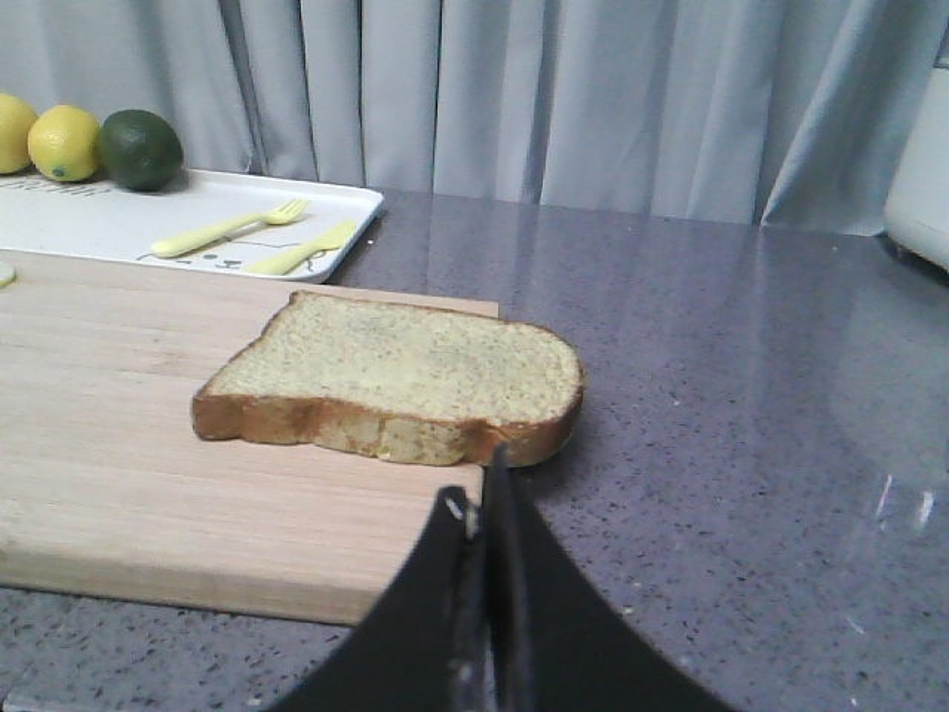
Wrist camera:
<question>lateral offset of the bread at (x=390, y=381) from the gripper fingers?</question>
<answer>35 millimeters left</answer>
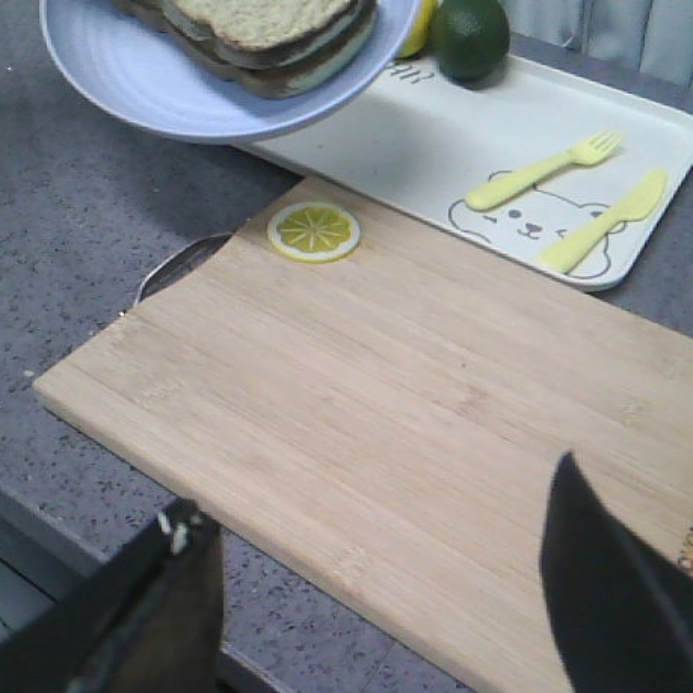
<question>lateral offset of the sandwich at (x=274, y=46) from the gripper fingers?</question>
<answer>56 millimeters left</answer>
